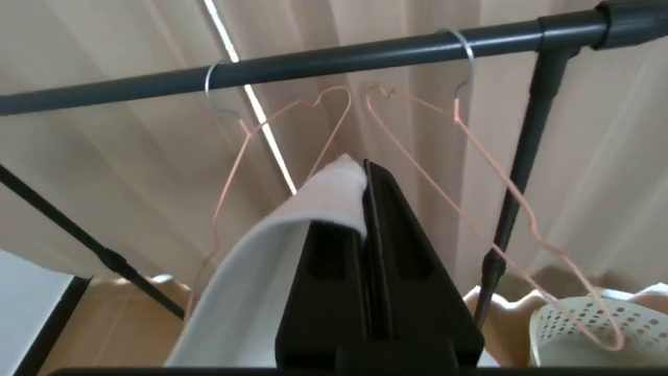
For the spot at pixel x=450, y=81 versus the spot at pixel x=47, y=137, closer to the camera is the spot at pixel x=450, y=81.
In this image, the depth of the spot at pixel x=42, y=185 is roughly 91 cm.
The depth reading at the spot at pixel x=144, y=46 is 59 cm.
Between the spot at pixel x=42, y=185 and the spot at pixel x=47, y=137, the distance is 23 cm.
